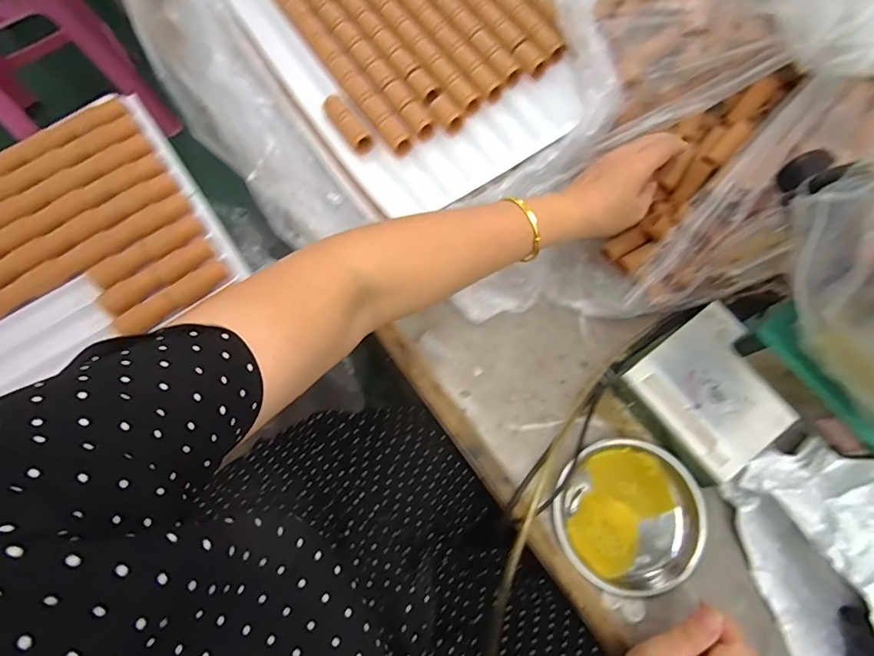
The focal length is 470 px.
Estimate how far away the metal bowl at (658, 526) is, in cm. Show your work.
Endpoints: (629, 438), (629, 597)
Real size: about 14.6 cm
Size in pixels = 597 - 438 = 159 px
Depth = focal length * real size / size in pixels = 470 * 14.6 / 159 = 43.2 cm
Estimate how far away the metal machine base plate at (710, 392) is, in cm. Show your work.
Endpoints: (669, 335), (766, 448)
Real size: about 14.1 cm
Size in pixels = sqrt((766 - 669)^2 + (448 - 335)^2) = 149 px
Depth = focal length * real size / size in pixels = 470 * 14.1 / 149 = 44.5 cm
